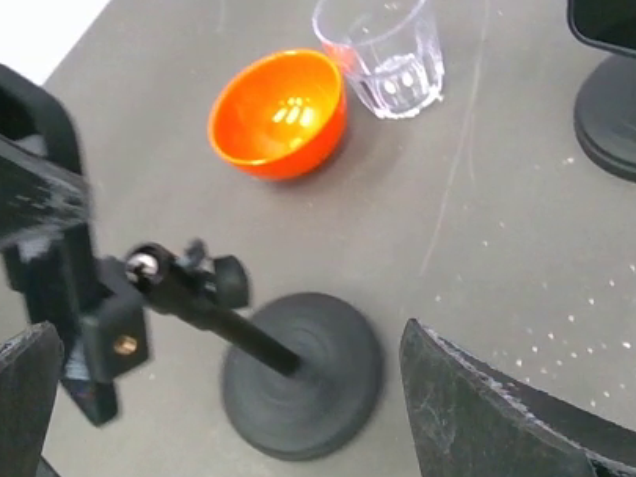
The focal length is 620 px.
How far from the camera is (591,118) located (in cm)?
41.8

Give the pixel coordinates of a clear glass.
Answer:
(380, 36)

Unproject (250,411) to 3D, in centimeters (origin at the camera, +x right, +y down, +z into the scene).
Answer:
(-4.5, 11.5, 40.2)

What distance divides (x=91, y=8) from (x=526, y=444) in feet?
2.908

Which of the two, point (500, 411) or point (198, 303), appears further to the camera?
point (198, 303)

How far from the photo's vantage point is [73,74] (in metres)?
0.738

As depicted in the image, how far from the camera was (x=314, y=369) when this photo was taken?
0.400 metres

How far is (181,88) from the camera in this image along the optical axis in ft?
2.073

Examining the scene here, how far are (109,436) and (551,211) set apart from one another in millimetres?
350

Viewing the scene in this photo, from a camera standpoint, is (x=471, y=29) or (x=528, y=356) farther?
(x=471, y=29)

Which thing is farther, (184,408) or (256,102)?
(256,102)

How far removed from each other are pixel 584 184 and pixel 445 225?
0.089 metres

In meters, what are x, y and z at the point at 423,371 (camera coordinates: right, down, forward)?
(0.022, 0.028, 0.134)

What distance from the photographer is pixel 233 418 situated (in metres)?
0.410

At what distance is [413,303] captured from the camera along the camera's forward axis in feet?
1.354

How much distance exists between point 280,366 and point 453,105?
0.242 meters

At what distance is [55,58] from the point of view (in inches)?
31.88

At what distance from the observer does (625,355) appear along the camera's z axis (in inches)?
13.82
